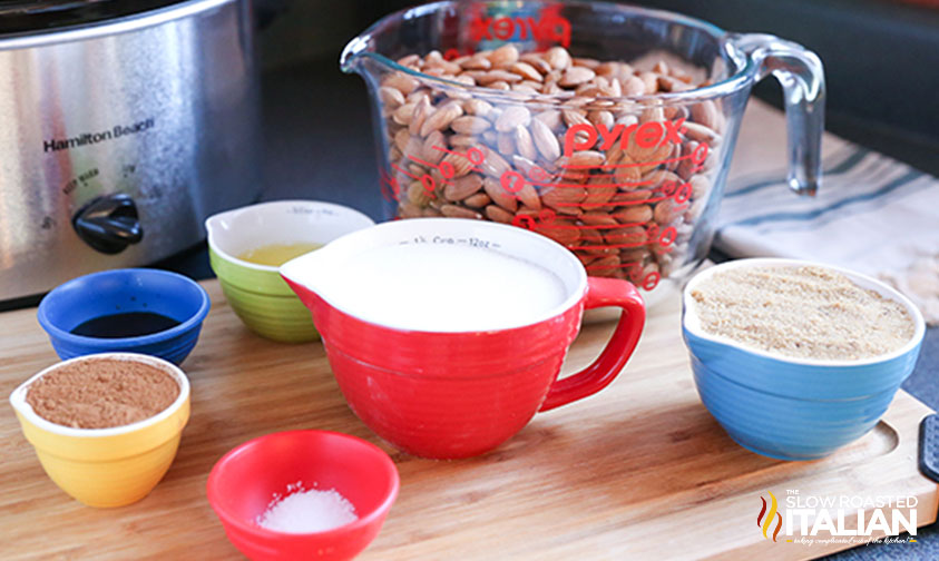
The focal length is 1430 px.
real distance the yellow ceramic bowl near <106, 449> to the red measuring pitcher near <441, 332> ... 13.8 centimetres
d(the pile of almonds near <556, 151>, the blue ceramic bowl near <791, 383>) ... 15.5 centimetres
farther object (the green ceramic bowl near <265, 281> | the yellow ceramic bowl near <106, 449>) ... The green ceramic bowl
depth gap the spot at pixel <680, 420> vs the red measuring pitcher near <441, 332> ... 8.5 centimetres
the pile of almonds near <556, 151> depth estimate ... 65.9 centimetres
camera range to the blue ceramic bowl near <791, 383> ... 58.6 centimetres
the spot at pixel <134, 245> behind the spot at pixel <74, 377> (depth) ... 14.9 centimetres
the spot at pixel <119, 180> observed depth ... 70.9 centimetres
